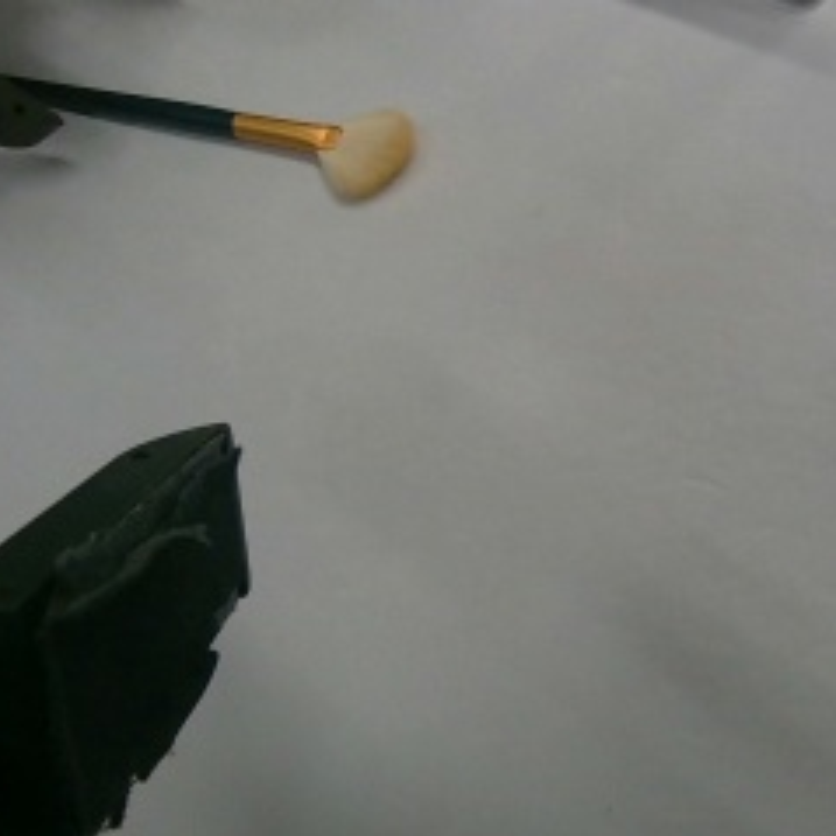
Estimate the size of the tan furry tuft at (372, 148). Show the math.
Physical size ≈ 3.0 cm
Opposite edges: (328, 184), (408, 120)
Size in pixels = √((408 - 328)² + (184 - 120)²) = 102 px
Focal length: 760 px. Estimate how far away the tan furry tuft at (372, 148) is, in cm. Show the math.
Distance from the camera = focal length · physical size / size in pixels = 760 · 3.0 / 102 = 22.4 cm
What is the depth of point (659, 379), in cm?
18.0
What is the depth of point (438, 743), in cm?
15.1
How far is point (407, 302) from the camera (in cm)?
19.7
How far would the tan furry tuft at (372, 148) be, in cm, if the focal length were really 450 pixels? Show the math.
Distance from the camera = focal length · physical size / size in pixels = 450 · 3.0 / 102 = 13.2 cm
